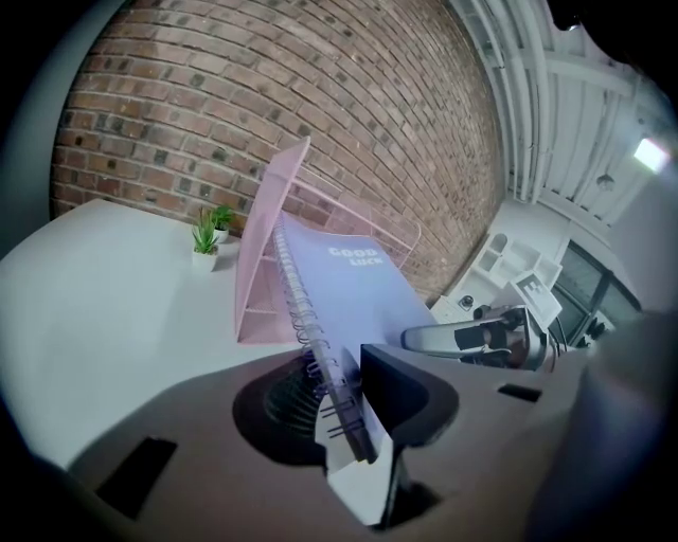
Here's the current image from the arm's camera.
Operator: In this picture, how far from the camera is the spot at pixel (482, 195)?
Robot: 119.0 centimeters
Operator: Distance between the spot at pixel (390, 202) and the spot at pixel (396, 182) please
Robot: 10.0 centimeters
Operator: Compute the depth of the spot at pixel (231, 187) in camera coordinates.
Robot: 39.5 centimeters
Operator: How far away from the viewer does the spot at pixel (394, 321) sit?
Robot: 14.9 centimeters
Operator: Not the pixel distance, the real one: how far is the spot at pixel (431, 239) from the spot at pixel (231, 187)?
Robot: 124.0 centimeters
